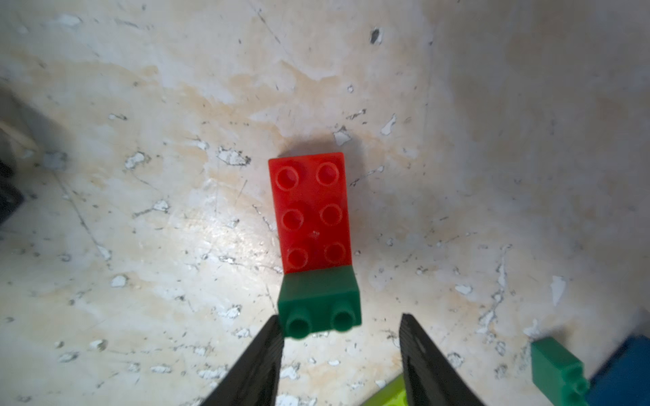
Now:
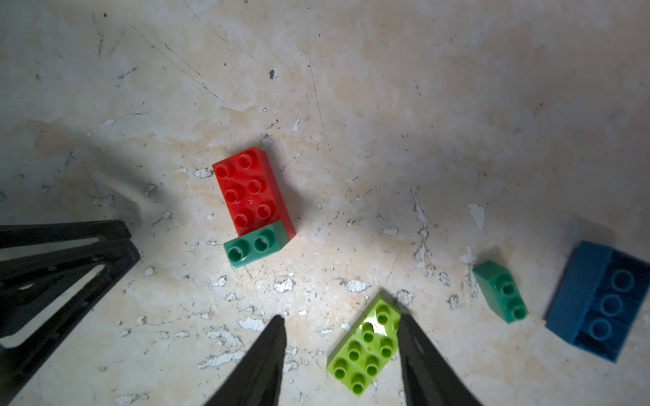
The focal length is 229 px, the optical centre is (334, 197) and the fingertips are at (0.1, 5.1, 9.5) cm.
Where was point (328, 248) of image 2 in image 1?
[385, 294]
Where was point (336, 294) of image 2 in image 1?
[380, 348]
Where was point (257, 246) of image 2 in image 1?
[337, 322]
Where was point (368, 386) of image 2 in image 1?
out of view
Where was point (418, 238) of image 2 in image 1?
[489, 302]
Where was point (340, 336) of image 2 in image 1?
[371, 392]
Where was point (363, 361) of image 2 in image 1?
out of view
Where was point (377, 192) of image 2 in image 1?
[464, 241]
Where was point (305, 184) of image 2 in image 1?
[379, 210]
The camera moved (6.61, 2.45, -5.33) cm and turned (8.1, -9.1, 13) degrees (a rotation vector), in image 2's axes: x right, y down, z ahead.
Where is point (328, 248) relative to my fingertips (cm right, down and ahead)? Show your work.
In image 1: (385, 294)
Lens distortion: small
Corrected for the turn = (385, 294) rotated by (-8.1, 9.1, -13) degrees = (458, 321)
Parallax in x = 458 - 328 = 130 px
Pixels from centre = 458 - 334 = 124 px
Depth = (focal length · move right - pixels from centre · move ahead) / parallax = (229 · 6.61 - 124 · (-5.33)) / 130 = (1513.69 - (-660.92)) / 130 = 2174.61 / 130 = 16.7 cm
Right of the camera ≈ -0.5 cm
Down from the camera ≈ 3.4 cm
Offset = (right, down, depth) - fingertips = (-0.5, 3.4, 16.7) - (0.1, 5.1, 9.5) = (-0.6, -1.7, 7.2) cm
Between the fingers? no
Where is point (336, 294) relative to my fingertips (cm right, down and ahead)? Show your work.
In image 1: (380, 348)
Lens distortion: small
Corrected for the turn = (380, 348) rotated by (-8.1, 9.1, -13) degrees = (471, 389)
Parallax in x = 471 - 336 = 135 px
Pixels from centre = 471 - 334 = 137 px
Depth = (focal length · move right - pixels from centre · move ahead) / parallax = (229 · 6.61 - 137 · (-5.33)) / 135 = (1513.69 - (-730.21)) / 135 = 2243.9 / 135 = 16.6 cm
Right of the camera ≈ 0.1 cm
Down from the camera ≈ 6.6 cm
Offset = (right, down, depth) - fingertips = (0.1, 6.6, 16.6) - (0.1, 5.1, 9.5) = (0.0, 1.5, 7.1) cm
Between the fingers? no
